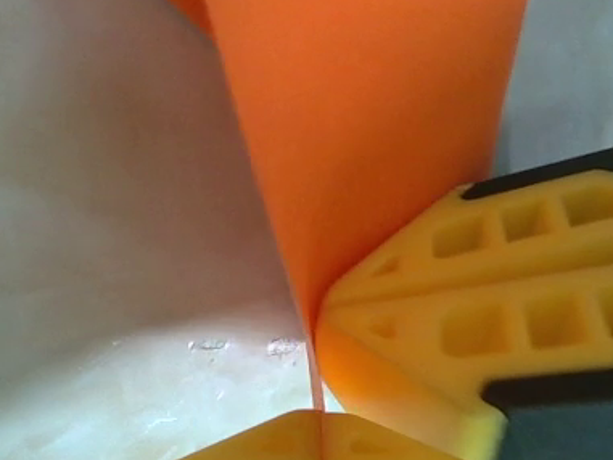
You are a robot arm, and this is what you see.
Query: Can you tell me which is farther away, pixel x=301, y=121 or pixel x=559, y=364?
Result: Pixel x=301, y=121 is further.
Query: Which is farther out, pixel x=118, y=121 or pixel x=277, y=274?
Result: The farther one is pixel x=277, y=274.
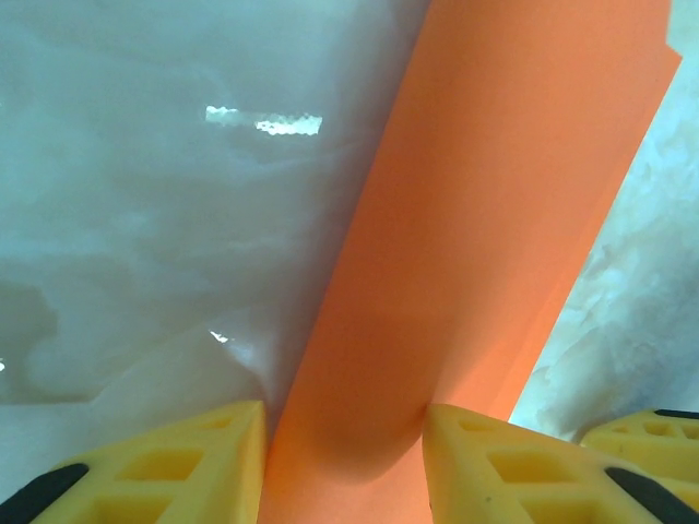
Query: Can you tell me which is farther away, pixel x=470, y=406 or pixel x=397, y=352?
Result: Pixel x=470, y=406 is further.
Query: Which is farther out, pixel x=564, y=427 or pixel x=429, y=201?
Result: The farther one is pixel x=564, y=427.
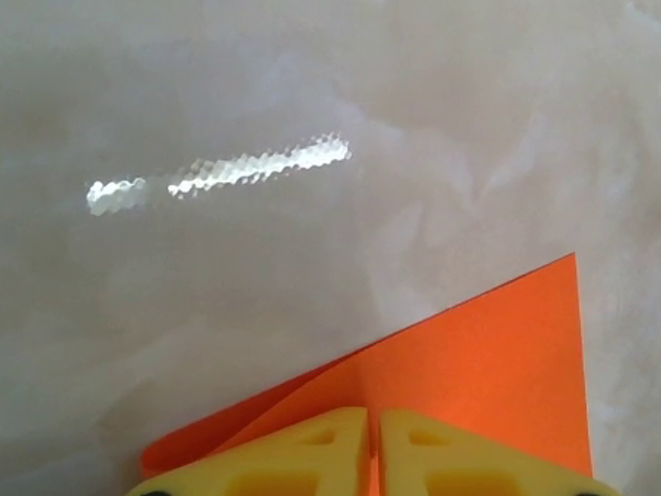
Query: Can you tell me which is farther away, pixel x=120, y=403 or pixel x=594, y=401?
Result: Pixel x=594, y=401 is further.
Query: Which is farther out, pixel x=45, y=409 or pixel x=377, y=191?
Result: The farther one is pixel x=377, y=191.
